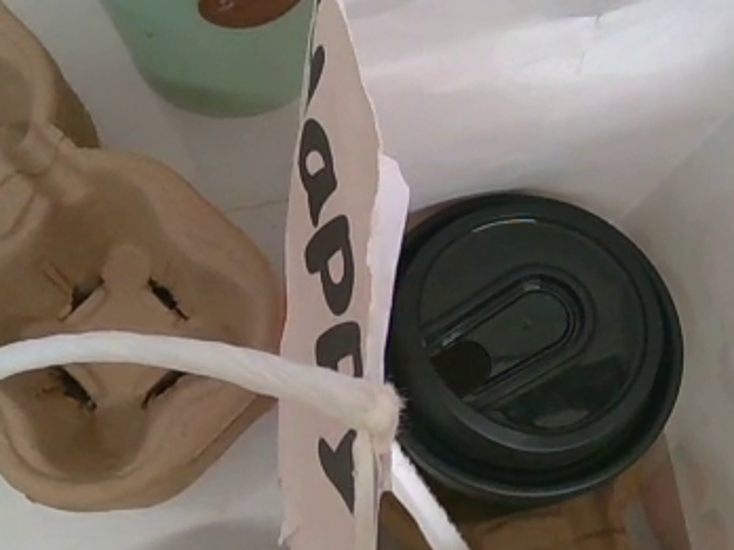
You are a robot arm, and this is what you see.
pixel <665, 57> vs the takeout coffee @ <528, 348>, which is further away
Answer: The takeout coffee @ <528, 348>
How far is pixel <555, 91> located from the takeout coffee @ <528, 348>? Report lengths in inches.
Answer: 2.7 in
How far into the scene is pixel <555, 91>, counting from the camera? Report lengths in inches.
Answer: 7.6 in
